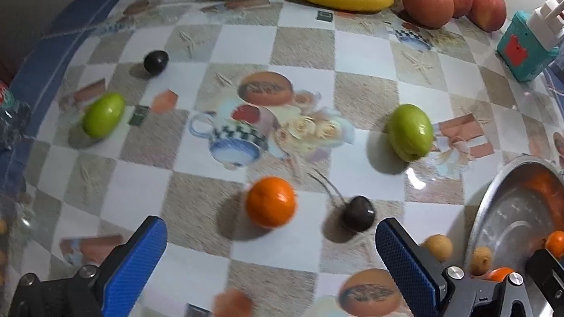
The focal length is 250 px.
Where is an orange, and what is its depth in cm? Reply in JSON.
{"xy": [270, 204], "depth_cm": 16.2}
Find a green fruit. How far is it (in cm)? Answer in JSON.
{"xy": [409, 124], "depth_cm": 17.5}
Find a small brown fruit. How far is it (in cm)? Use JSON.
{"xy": [439, 245], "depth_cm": 14.6}
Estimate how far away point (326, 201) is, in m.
0.191
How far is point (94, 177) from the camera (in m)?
0.214
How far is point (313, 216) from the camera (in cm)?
18.7
